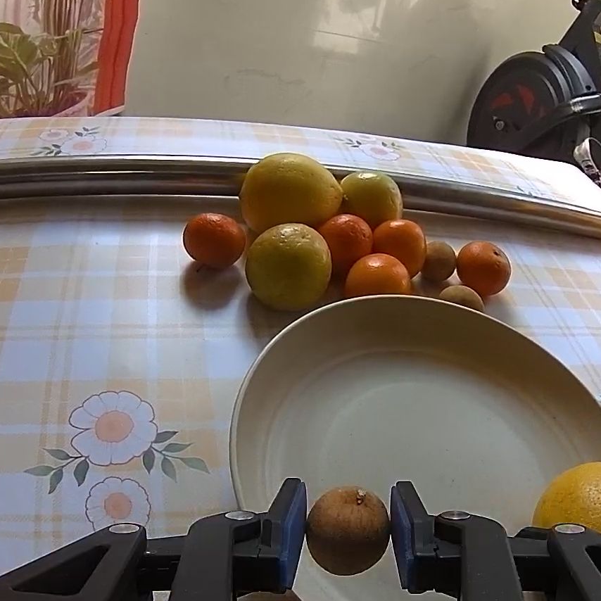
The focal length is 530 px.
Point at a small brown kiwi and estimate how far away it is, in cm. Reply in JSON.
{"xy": [348, 529], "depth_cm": 12.5}
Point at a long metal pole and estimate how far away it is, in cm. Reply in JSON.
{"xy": [73, 174], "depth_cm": 28.9}
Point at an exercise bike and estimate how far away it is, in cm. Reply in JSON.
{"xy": [566, 96], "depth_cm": 102.4}
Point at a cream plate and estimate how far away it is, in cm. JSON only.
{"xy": [426, 385], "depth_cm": 26.7}
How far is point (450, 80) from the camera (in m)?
1.381
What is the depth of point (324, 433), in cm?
23.0
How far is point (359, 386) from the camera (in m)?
0.254
